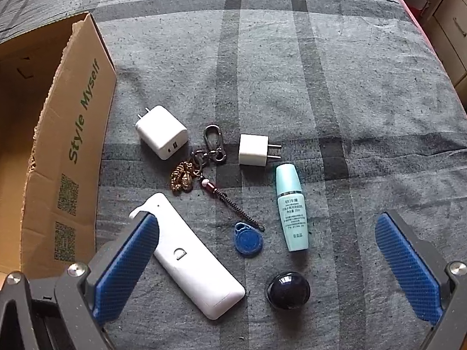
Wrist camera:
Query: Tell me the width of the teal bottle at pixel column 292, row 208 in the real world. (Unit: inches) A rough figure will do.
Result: 1 in
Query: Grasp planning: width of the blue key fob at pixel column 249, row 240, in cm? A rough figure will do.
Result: 3 cm
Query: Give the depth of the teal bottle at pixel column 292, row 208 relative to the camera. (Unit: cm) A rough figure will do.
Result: 24 cm
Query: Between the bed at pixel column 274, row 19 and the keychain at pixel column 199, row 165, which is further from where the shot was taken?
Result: the bed
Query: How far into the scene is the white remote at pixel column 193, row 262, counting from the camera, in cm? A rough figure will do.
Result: 22 cm
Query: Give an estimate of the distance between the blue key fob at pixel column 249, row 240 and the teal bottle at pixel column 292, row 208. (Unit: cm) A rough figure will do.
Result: 5 cm
